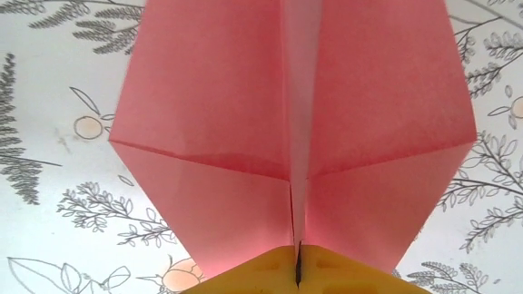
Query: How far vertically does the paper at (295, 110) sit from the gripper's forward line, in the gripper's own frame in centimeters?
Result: 3.0 centimetres up.
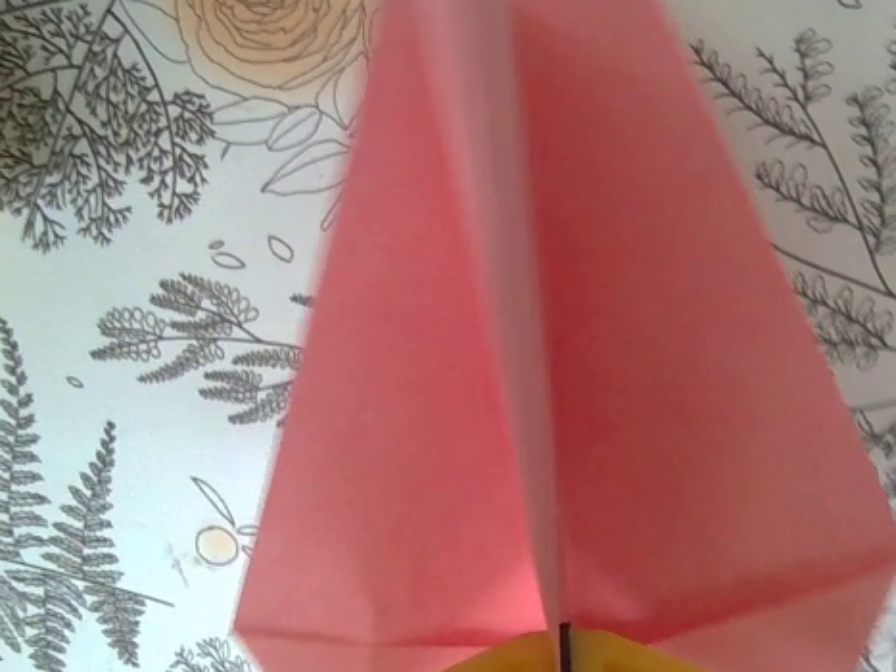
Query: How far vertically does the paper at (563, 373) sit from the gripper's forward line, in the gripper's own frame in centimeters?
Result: 1.9 centimetres up.
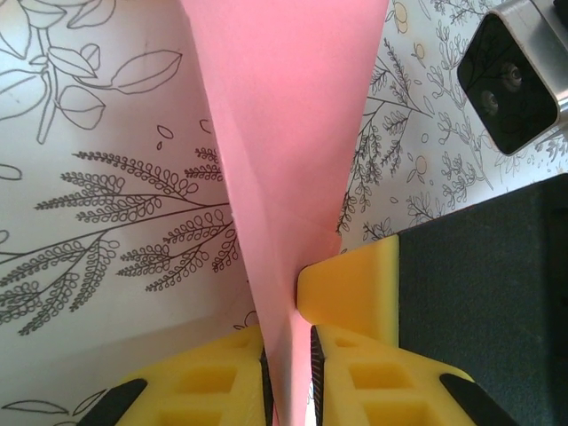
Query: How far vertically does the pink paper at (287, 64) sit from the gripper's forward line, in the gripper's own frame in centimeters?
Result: 6.7 centimetres up.
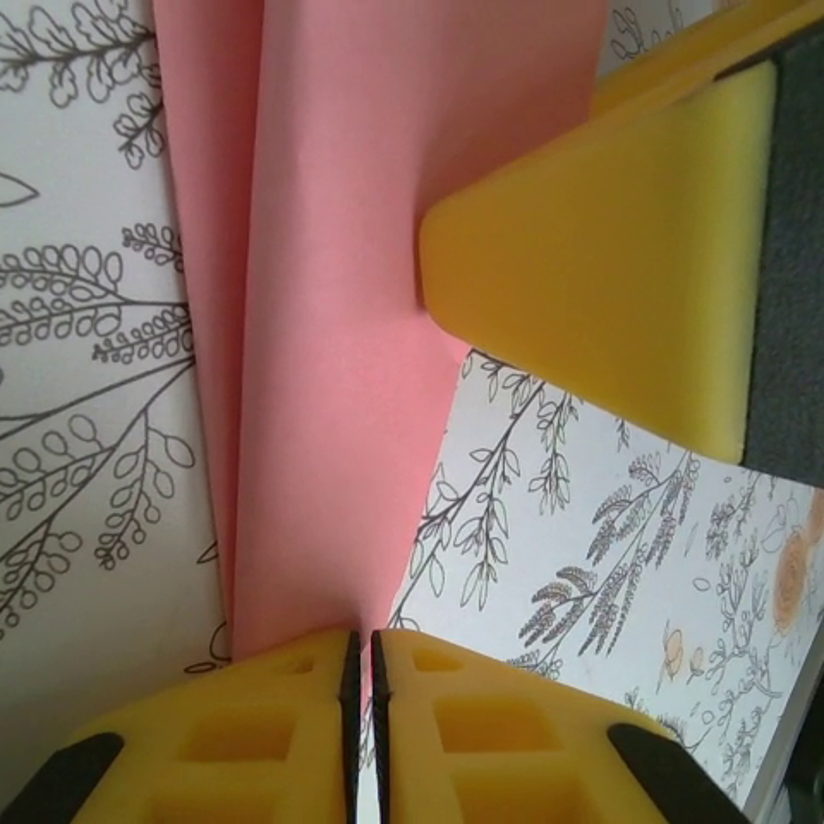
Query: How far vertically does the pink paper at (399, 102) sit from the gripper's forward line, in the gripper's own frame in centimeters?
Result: 7.1 centimetres up.
